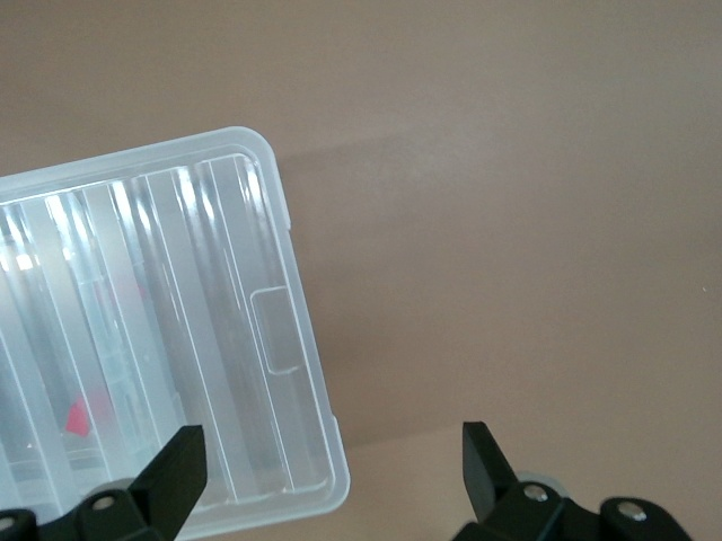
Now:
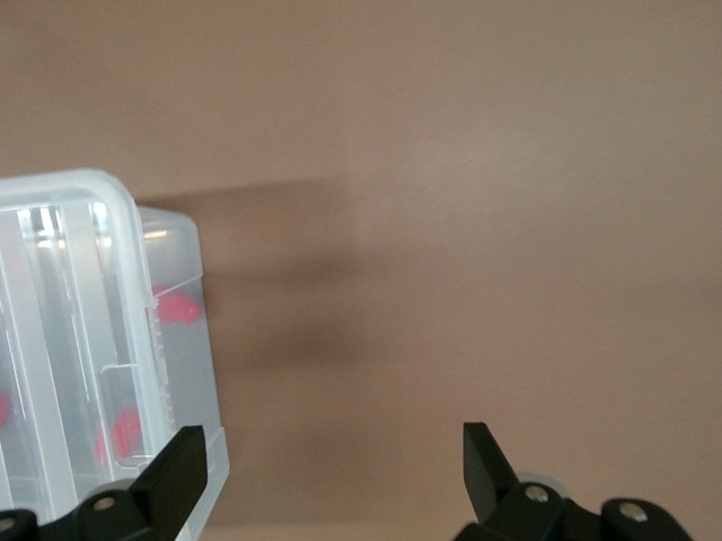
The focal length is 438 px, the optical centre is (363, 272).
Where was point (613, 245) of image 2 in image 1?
[479, 198]
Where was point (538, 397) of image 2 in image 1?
[440, 328]
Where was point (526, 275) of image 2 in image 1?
[416, 230]
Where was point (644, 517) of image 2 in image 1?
on the gripper
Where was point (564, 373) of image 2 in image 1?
[457, 306]
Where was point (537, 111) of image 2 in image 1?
[406, 98]
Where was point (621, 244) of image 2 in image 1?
[485, 197]
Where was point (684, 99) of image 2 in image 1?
[515, 80]
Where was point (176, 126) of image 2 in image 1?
[110, 138]
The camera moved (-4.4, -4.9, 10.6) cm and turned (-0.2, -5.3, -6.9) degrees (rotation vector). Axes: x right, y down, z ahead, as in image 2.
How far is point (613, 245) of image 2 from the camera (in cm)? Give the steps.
In image 1: (479, 198)
Lens distortion: small
With the camera's turn undone = (479, 198) rotated by (0.2, 5.3, 6.9) degrees = (532, 212)
Parallax in x = 532 - 613 = -81 px
Pixels from centre = 532 - 363 = 169 px
Depth = (focal length × move right - pixels from centre × move ahead) / parallax = (438 × (-4.4) - 169 × 10.6) / (-81) = (-1927.2 - 1791.4) / (-81) = -3718.6 / (-81) = 45.9 cm
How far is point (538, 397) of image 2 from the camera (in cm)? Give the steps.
In image 1: (440, 328)
Lens distortion: small
With the camera's turn undone = (440, 328) rotated by (0.2, 5.3, 6.9) degrees = (475, 339)
Parallax in x = 475 - 538 = -63 px
Pixels from centre = 475 - 363 = 112 px
Depth = (focal length × move right - pixels from centre × move ahead) / parallax = (438 × (-4.4) - 112 × 10.6) / (-63) = (-1927.2 - 1187.2) / (-63) = -3114.4 / (-63) = 49.4 cm
